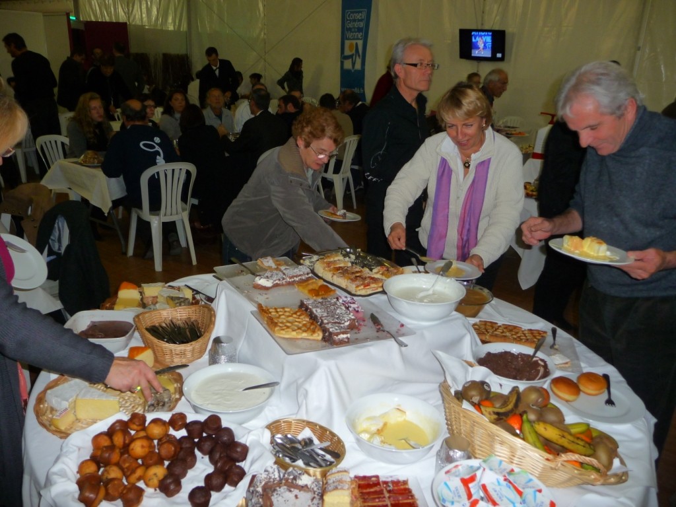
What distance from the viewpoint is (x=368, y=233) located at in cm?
360

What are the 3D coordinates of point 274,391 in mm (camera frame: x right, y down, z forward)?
(-201, 436, 1579)

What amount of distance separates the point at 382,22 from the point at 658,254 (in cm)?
859

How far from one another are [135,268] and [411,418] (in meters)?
4.22

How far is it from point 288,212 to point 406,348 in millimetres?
1268

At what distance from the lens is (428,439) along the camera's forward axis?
1.42 m

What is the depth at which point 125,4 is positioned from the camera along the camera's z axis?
13852 millimetres

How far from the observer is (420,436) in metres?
1.44

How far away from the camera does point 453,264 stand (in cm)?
204

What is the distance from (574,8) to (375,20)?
3.54 metres

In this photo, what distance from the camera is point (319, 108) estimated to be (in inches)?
108

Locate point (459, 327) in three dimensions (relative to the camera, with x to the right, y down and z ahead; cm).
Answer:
(42, 25, 172)

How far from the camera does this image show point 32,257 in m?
2.21

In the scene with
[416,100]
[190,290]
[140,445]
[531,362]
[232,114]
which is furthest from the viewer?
[232,114]

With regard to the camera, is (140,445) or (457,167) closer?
(140,445)

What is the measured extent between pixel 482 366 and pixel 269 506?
84 cm

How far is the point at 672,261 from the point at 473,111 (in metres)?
0.99

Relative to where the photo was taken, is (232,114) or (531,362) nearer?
(531,362)

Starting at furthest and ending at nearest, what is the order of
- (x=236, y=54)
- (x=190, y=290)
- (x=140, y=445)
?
(x=236, y=54) > (x=190, y=290) > (x=140, y=445)

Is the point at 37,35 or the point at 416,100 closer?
the point at 416,100

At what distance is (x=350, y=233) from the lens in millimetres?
6184

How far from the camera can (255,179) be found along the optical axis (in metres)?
2.85

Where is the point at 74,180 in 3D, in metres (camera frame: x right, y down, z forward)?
(-2.81, -0.78, 5.34)
